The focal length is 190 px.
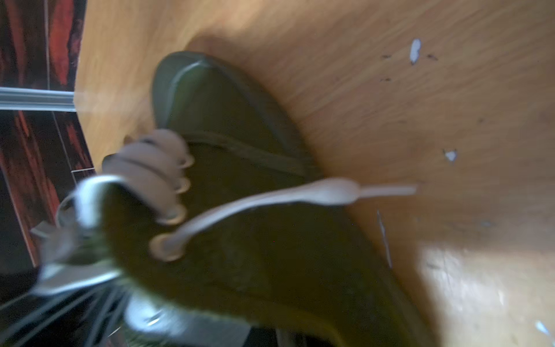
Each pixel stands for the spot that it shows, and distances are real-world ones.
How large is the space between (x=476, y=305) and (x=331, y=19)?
5.62 inches

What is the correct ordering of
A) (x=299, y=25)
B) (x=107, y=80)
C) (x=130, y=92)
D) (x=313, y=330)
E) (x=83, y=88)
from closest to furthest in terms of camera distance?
1. (x=313, y=330)
2. (x=299, y=25)
3. (x=130, y=92)
4. (x=107, y=80)
5. (x=83, y=88)

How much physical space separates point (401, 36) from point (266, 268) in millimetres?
108

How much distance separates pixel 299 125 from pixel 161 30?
0.185 m

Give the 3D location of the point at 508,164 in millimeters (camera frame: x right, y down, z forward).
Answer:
(86, -3, 72)

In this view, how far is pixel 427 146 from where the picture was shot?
0.086 m

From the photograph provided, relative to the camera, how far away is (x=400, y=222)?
99 mm

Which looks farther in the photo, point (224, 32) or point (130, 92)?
point (130, 92)

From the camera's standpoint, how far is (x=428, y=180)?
88 millimetres

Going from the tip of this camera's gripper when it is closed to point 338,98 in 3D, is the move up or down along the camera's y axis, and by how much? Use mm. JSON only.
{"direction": "up", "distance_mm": 88}

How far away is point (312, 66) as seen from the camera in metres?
0.110

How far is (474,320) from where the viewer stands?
0.088 metres

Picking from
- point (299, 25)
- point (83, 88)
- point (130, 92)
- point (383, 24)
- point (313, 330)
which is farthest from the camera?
point (83, 88)

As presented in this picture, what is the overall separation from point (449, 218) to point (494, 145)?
32 mm

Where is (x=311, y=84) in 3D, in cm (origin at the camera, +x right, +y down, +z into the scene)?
(1.9, -4.7, 11.2)

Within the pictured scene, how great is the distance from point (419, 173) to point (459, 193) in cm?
1.6

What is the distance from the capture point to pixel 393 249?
103 millimetres

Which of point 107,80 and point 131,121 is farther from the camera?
point 107,80

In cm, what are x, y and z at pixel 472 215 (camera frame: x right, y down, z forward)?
(8.1, 1.7, 8.1)

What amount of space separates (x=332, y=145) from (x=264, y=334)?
0.088m

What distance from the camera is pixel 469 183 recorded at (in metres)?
0.080

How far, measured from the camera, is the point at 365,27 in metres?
0.091

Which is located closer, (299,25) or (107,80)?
(299,25)

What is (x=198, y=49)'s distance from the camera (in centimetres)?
16.7

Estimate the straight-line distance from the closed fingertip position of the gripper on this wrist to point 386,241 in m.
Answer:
0.060

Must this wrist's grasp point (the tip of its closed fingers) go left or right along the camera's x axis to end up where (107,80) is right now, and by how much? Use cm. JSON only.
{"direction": "left", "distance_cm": 29.7}

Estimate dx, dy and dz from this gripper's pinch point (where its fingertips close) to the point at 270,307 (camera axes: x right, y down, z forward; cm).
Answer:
(-0.3, -1.0, -3.2)
